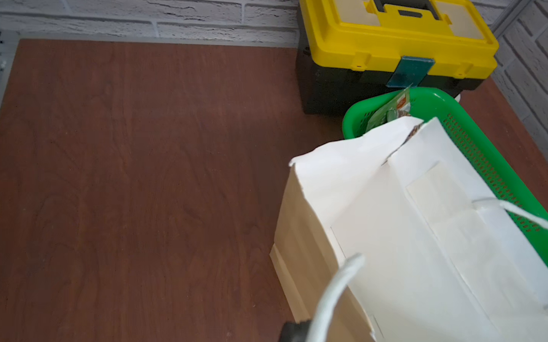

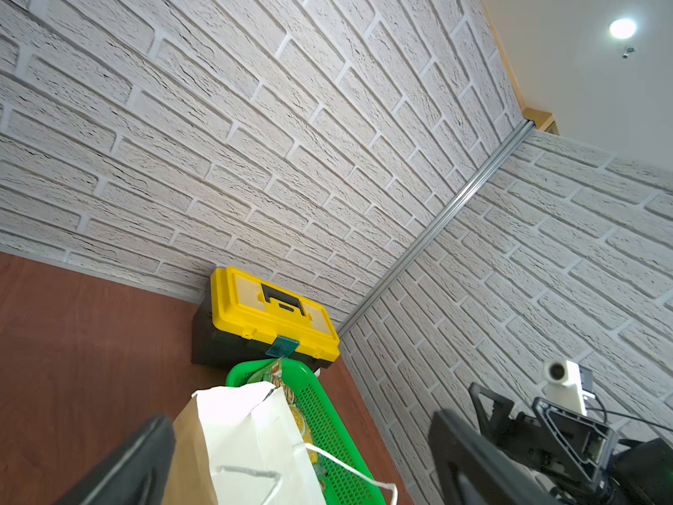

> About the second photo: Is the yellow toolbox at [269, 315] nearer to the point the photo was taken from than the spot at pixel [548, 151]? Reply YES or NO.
YES.
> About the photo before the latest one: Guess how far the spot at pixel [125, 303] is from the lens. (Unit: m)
0.349
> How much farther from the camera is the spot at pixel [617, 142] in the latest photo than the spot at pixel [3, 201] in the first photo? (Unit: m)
0.391
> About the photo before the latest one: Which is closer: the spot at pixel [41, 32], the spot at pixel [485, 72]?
spot at pixel [485, 72]
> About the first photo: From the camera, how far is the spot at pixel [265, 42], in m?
0.618
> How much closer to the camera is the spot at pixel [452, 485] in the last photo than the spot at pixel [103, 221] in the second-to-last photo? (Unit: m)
0.309
